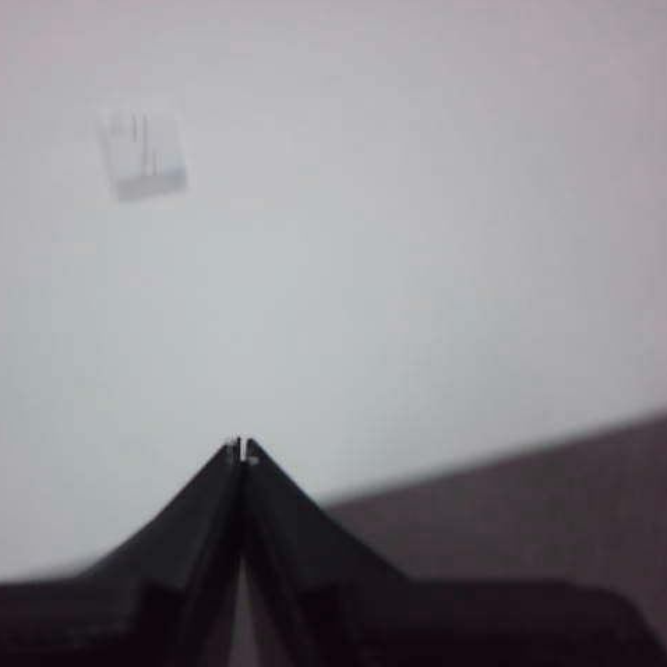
Q: What's the actual width across the socket at <143, 152>?
A: 9.2 centimetres
